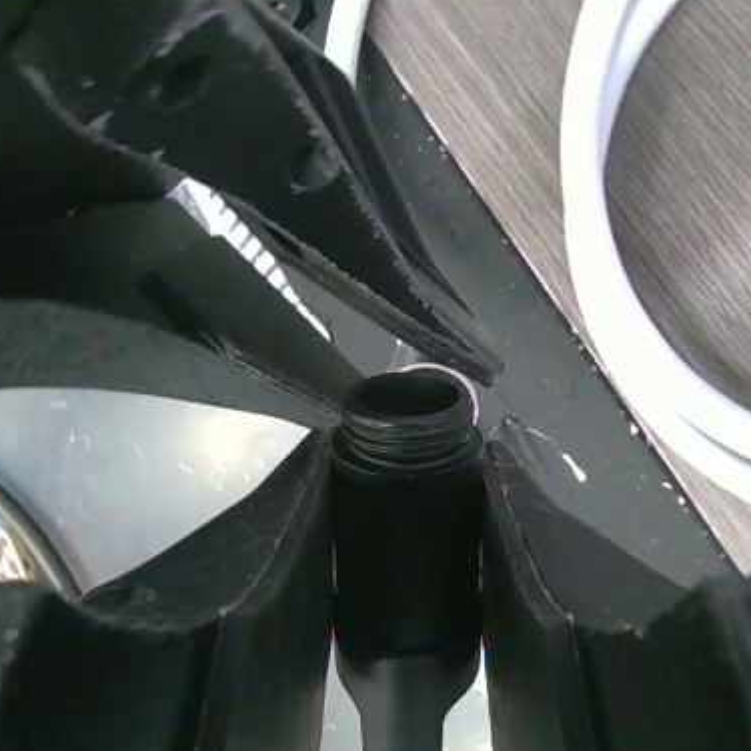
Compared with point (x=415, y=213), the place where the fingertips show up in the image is lower.
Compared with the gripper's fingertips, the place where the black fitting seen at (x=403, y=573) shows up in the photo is lower.
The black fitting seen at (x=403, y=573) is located 0.033 meters from the end effector's fingertips.
